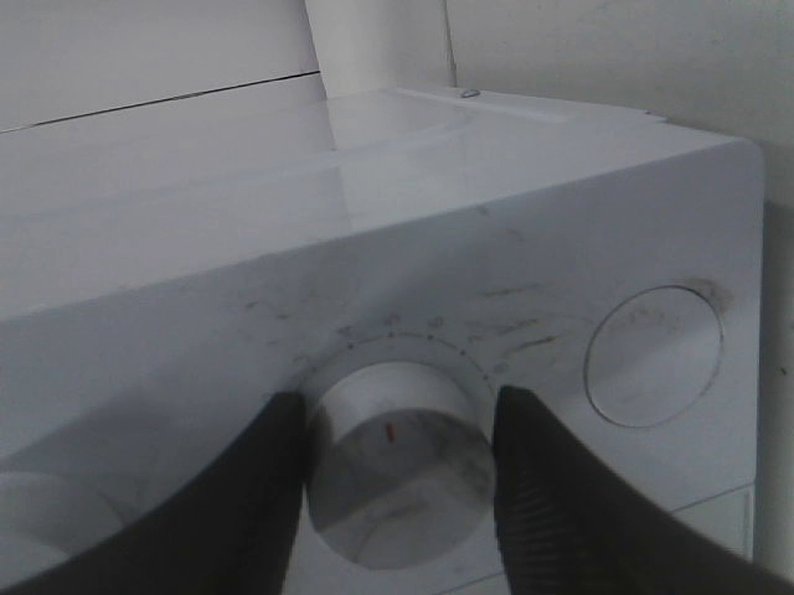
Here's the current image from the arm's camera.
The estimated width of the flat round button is 4 centimetres.
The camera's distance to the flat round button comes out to 15 centimetres.
